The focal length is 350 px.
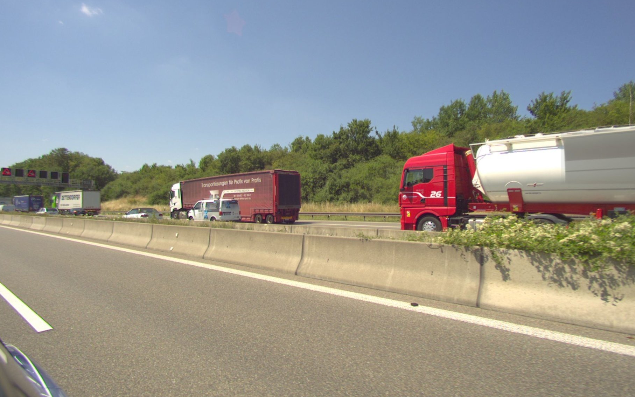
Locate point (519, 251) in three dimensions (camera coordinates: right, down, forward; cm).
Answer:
(272, 69, 474)

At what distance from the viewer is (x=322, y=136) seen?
177 ft

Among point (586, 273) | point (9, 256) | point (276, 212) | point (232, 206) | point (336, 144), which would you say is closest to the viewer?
point (586, 273)

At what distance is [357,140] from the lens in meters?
49.2

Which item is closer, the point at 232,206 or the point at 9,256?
the point at 9,256

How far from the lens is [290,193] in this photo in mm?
25913

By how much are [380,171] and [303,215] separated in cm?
1911

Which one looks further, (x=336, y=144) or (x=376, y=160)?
(x=336, y=144)

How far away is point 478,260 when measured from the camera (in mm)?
5076

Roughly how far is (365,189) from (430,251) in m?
35.1

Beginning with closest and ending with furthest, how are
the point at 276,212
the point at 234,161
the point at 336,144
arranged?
the point at 276,212 < the point at 336,144 < the point at 234,161

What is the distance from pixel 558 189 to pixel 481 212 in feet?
9.05

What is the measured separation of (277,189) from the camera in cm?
2588

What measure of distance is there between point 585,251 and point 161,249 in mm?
10581

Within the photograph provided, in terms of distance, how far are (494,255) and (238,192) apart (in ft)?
84.2

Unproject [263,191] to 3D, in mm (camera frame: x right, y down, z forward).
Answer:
(-4212, -553, 26909)

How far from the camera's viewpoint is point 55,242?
14627mm

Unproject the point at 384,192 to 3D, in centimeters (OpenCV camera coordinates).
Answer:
(751, -65, 3918)

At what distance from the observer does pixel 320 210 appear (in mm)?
38615

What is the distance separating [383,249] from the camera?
6016 millimetres

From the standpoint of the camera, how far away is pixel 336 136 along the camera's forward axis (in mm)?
52296

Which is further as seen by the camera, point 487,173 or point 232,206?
point 232,206

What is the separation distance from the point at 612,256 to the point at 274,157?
6523 cm
